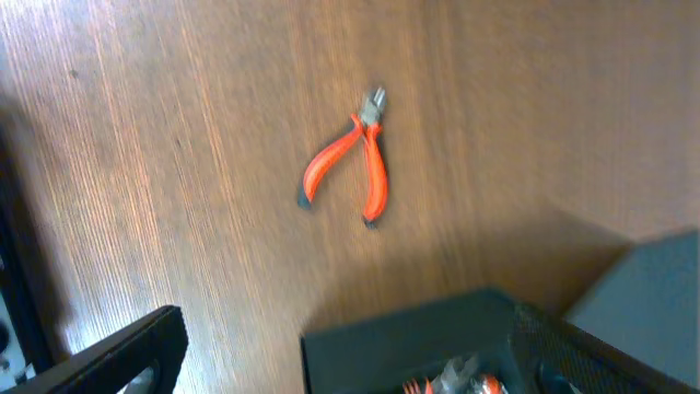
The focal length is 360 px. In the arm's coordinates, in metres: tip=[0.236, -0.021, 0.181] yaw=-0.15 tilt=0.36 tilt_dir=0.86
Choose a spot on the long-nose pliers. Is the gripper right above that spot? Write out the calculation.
Long-nose pliers: at (363, 127)
Spot straight below the gripper: (302, 203)
Error right in the picture ≈ 0.049 m
Error up in the picture ≈ 0.060 m
Picture right, in the arm's axes = (cos(yaw), sin(yaw)) = (cos(-0.15), sin(-0.15)) = (0.989, -0.149)
Picture up, in the arm's axes = (-sin(yaw), cos(yaw)) = (0.149, 0.989)
Move = error right · picture right + error up · picture up = 0.049 · (0.989, -0.149) + 0.060 · (0.149, 0.989) = (0.057, 0.052) m
New position = tip + move = (0.236, -0.021) + (0.057, 0.052) = (0.293, 0.031) m
Length of the move = √(0.057² + 0.052²) = 0.077 m
Lined up (within 0.02 m)? 0.077 ≥ 0.02, so no
